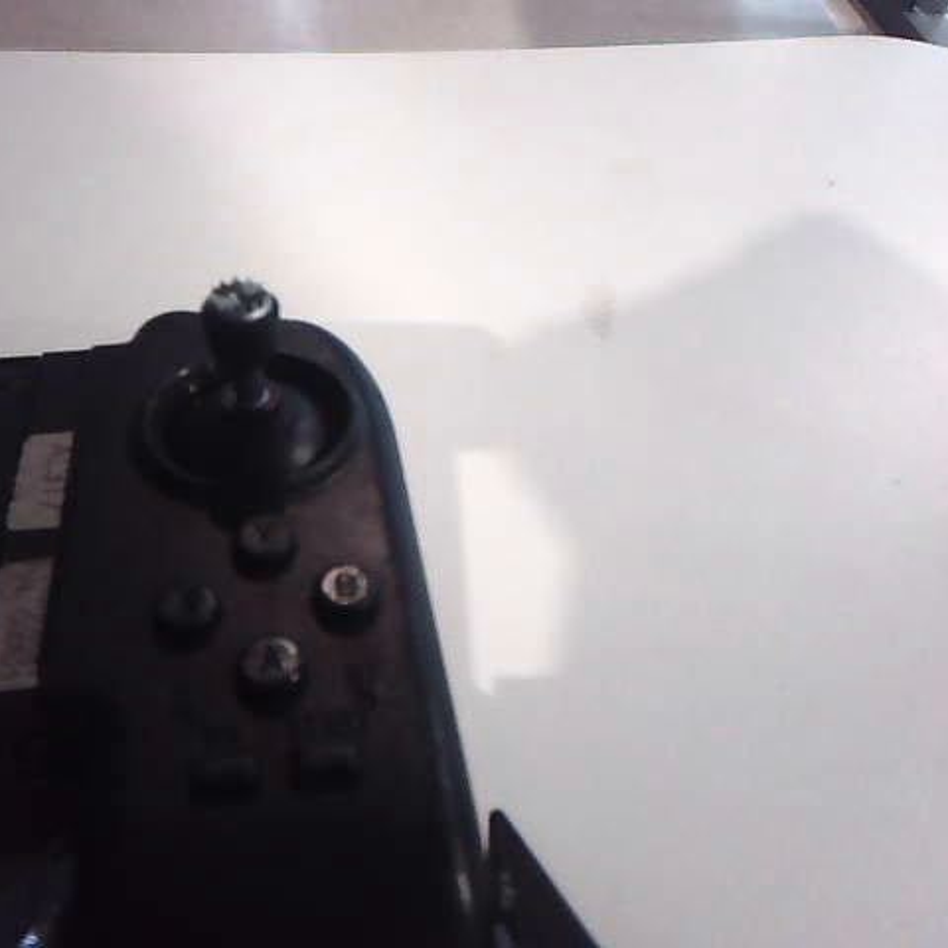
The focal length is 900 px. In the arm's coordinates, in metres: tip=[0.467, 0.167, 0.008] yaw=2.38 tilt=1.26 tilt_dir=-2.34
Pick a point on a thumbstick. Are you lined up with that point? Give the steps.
Thumbstick: pixel (237, 315)
Spot straight below the gripper: (291, 820)
Error right in the picture ≈ -0.009 m
Error up in the picture ≈ 0.048 m
Picture right, in the arm's axes = (cos(yaw), sin(yaw)) = (cos(2.38), sin(2.38)) = (-0.724, 0.690)
Picture up, in the arm's axes = (-sin(yaw), cos(yaw)) = (-0.690, -0.724)
Move = error right * picture right + error up * picture up = -0.009 * (-0.724, 0.690) + 0.048 * (-0.690, -0.724) = (-0.027, -0.041) m
Goal = tip + move = (0.467, 0.167) + (-0.027, -0.041) = (0.440, 0.126) m
Distance to move = sqrt((-0.027)^2 + (-0.041)^2) = 0.049 m
Lined up (within 0.02 m)? 0.049 >= 0.02, so no
